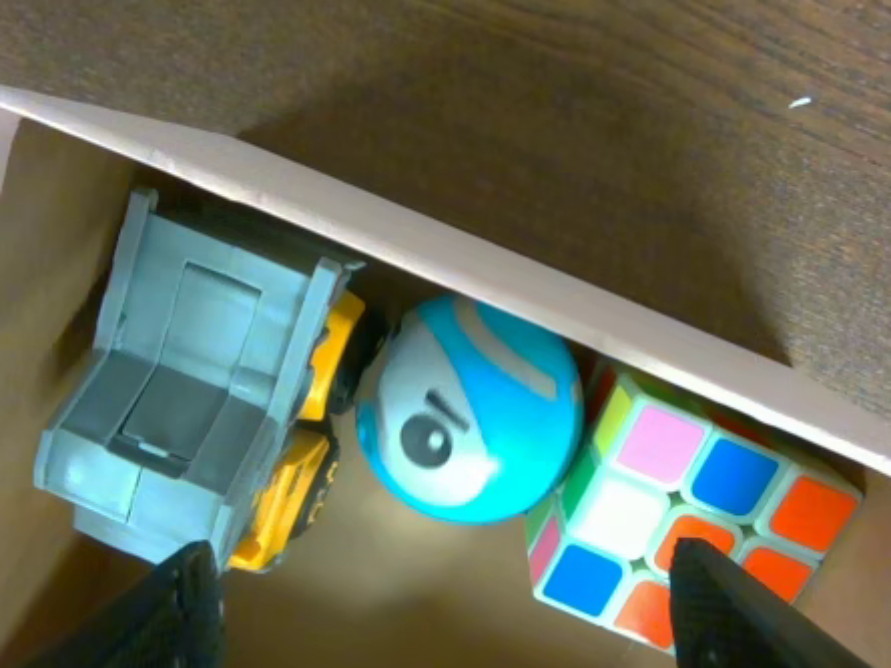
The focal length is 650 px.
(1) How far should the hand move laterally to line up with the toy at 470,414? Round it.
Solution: From here, 1 cm right.
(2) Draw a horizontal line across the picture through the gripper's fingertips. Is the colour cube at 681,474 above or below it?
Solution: The colour cube at 681,474 appears above the gripper's fingertips in the picture.
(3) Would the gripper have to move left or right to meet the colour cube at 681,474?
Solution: Right, judging by the image.
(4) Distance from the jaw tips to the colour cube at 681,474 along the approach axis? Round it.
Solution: Looks like 5 cm.
